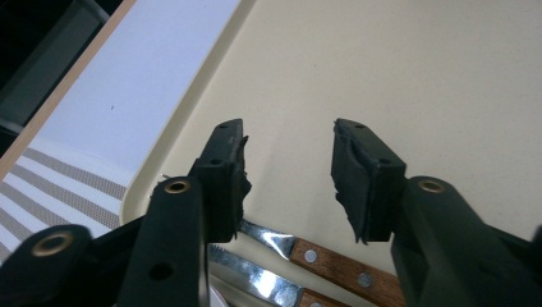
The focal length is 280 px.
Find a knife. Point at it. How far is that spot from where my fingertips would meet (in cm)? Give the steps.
Where the fingertips would meet: pixel (283, 141), depth: about 10.8 cm
Knife: pixel (366, 280), depth: about 12.4 cm
Ahead = object depth - fingertip depth = 12.4 - 10.8 = 1.6 cm
Right of the fingertips: about 3.8 cm
Down from the fingertips: about 6.2 cm
Distance = sqrt(ahead^2 + right^2 + down^2) = sqrt(1.6^2 + 3.8^2 + 6.2^2) = 7.4 cm
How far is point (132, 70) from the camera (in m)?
0.32
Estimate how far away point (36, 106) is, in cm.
140.9
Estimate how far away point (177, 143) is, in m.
0.23
